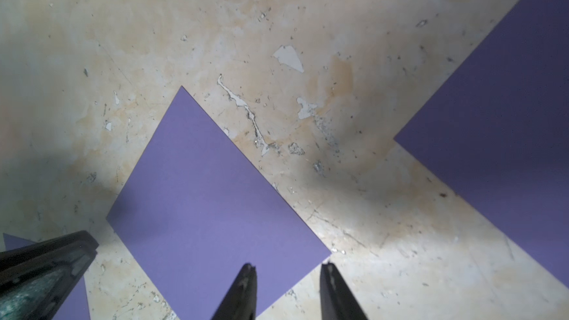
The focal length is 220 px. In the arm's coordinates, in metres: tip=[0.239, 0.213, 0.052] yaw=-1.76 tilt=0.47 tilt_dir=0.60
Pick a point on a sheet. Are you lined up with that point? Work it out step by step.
Sheet: pixel (207, 208)
Where the gripper would land: (307, 227)
Error right in the image ≈ -0.077 m
Error up in the image ≈ 0.002 m
Image right, in the arm's axes = (cos(yaw), sin(yaw)) = (cos(-1.76), sin(-1.76)) = (-0.188, -0.982)
Image up, in the arm's axes = (-sin(yaw), cos(yaw)) = (0.982, -0.188)
Move = error right × image right + error up × image up = -0.077 × (-0.188, -0.982) + 0.002 × (0.982, -0.188) = (0.016, 0.075) m
Goal = tip + move = (0.239, 0.213) + (0.016, 0.075) = (0.255, 0.288) m
Length of the move = √(0.016² + 0.075²) = 0.077 m
Lined up (within 0.02 m)? 0.077 ≥ 0.02, so no
